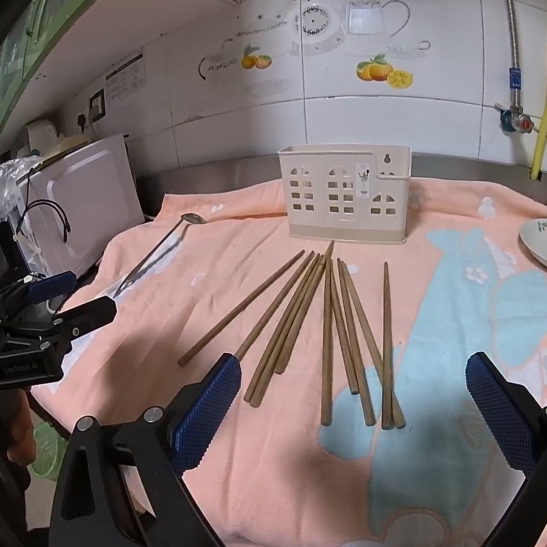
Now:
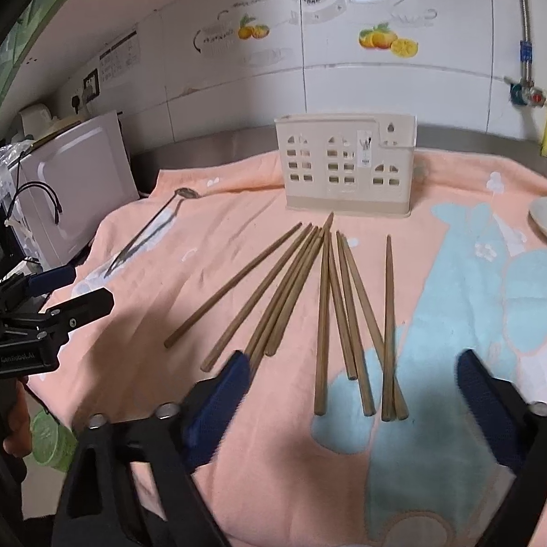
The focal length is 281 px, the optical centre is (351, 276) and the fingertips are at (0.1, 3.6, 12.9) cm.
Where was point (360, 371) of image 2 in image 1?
[361, 386]
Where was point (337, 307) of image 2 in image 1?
[339, 329]
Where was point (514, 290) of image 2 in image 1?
[503, 310]
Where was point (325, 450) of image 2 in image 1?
[331, 456]
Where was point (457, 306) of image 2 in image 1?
[449, 327]
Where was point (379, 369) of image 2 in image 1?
[378, 385]
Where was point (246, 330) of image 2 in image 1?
[256, 351]
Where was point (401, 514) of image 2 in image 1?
[399, 511]
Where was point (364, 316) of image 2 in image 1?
[364, 337]
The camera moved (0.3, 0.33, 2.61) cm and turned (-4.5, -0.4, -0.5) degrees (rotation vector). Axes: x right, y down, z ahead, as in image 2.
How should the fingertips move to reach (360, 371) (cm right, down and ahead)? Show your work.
Match in image 1: (361, 386)
Lens distortion: too large to triangulate
Estimated depth ~ 20.4 cm
Right of the camera ~ 0.7 cm
Down from the camera ~ 7.1 cm
From the fingertips = (right, down, depth) - fingertips = (0.7, 7.1, 20.4) - (0.1, 3.6, 12.9) = (0.6, 3.5, 7.5) cm
Between the fingers? no
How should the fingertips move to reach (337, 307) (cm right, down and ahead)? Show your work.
Match in image 1: (339, 329)
Lens distortion: small
Corrected for the turn = (339, 329) rotated by (4.5, 0.4, 0.5) degrees = (341, 306)
Disparity in x = 341 - 337 = 4 px, too small to triangulate
Estimated depth ~ 25.5 cm
Right of the camera = (x - centre x) * depth / focal length = (337 - 351) * 25.5 / 281 = -1.3 cm
Down from the camera = (y - centre y) * depth / focal length = (307 - 276) * 25.5 / 281 = 2.8 cm
From the fingertips = (right, down, depth) - fingertips = (-1.3, 2.8, 25.5) - (0.1, 3.6, 12.9) = (-1.4, -0.8, 12.6) cm
Between the fingers? no
